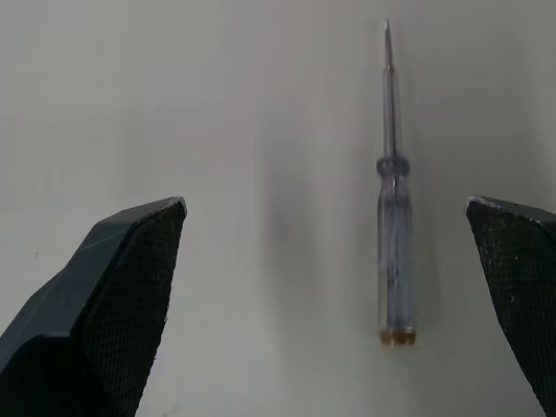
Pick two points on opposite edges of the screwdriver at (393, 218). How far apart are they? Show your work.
Real size ≈ 13.0 cm
Endpoints: (388, 24), (397, 344)
Size in the image = √((397 - 388)² + (344 - 24)²) = 320 px
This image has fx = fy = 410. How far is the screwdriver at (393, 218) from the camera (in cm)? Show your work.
Distance from the camera = focal length · real size / size in the image = 410 · 13.0 / 320 = 16.7 cm
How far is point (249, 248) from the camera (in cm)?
15.8
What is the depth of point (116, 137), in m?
0.167
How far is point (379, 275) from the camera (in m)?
0.153
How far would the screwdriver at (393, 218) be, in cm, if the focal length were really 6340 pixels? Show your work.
Distance from the camera = focal length · real size / size in the image = 6340 · 13.0 / 320 = 257.6 cm
